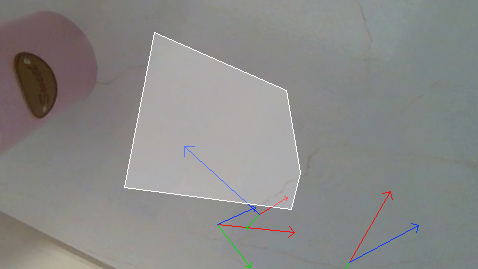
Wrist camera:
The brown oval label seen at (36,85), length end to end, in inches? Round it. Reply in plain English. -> Probably 2 in.
